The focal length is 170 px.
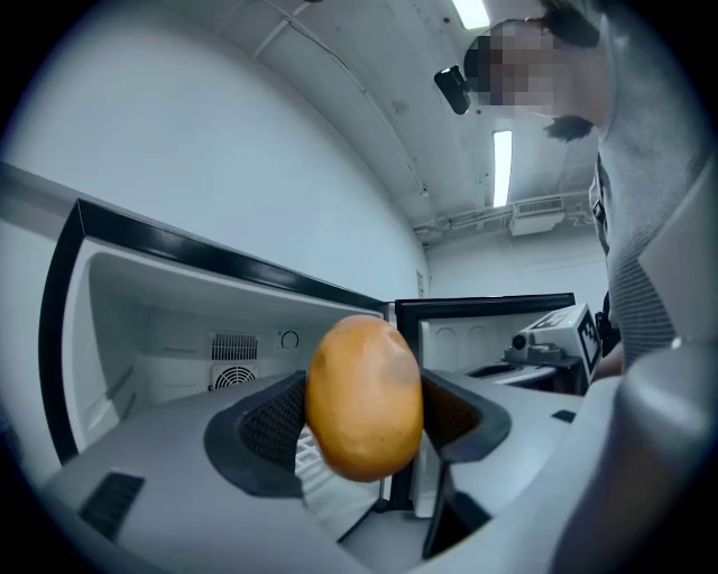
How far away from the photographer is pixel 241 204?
0.68 metres

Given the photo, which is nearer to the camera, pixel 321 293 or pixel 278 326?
pixel 321 293

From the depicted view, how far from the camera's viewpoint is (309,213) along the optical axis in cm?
103.9

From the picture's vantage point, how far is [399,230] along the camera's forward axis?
239.8 centimetres

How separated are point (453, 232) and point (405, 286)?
196.9 cm

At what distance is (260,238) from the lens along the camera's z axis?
0.76 metres

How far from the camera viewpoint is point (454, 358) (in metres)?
0.26

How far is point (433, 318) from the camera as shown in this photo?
28.2 centimetres

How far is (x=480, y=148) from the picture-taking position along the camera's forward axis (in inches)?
59.98

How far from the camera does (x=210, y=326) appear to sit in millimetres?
235

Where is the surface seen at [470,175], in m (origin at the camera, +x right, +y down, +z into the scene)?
(1.600, -1.627, 1.940)

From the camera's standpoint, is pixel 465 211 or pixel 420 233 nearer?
pixel 465 211

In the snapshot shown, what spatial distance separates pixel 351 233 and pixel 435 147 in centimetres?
168.6

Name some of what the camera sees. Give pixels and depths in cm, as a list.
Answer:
- round orange food (364, 398): 7.8 cm

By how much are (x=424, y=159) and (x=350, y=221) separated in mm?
1541

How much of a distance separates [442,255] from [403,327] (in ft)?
11.51

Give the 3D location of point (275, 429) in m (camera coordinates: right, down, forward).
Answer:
(-0.044, 0.074, 0.066)

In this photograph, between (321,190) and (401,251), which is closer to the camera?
(321,190)
